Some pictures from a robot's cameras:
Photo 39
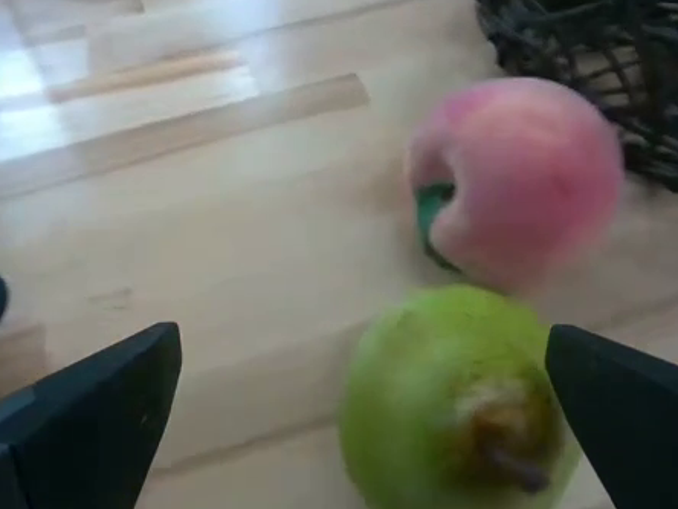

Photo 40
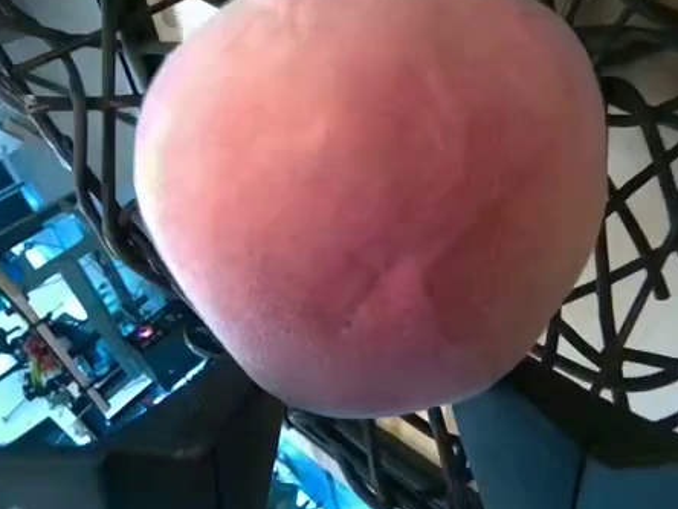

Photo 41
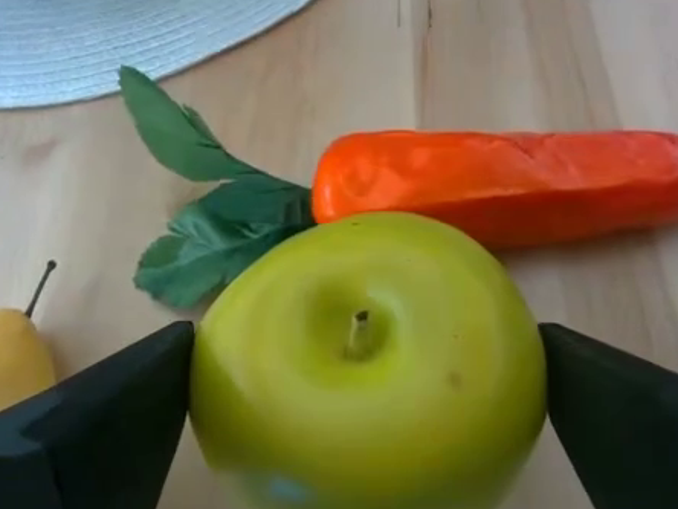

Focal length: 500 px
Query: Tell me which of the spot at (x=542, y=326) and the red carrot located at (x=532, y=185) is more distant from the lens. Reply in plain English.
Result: The red carrot located at (x=532, y=185) is deeper.
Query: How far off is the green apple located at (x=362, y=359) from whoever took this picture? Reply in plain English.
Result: It's about 8.9cm away.
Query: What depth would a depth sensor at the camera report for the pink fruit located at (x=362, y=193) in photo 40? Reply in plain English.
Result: Roughly 6.1cm.
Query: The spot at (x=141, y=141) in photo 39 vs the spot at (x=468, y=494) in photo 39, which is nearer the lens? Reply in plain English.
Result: Looks like the spot at (x=468, y=494) in photo 39.
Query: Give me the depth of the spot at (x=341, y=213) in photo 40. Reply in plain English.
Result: About 6.1cm.
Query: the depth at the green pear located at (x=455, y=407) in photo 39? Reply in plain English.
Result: The camera is 12.2cm from the green pear located at (x=455, y=407) in photo 39.
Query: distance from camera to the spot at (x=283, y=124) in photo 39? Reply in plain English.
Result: Estimated at 25.7cm.
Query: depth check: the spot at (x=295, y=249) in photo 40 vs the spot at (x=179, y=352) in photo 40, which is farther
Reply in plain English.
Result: The spot at (x=179, y=352) in photo 40 is deeper.
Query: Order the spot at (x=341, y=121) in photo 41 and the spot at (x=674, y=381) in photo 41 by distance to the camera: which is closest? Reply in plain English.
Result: Looks like the spot at (x=674, y=381) in photo 41.
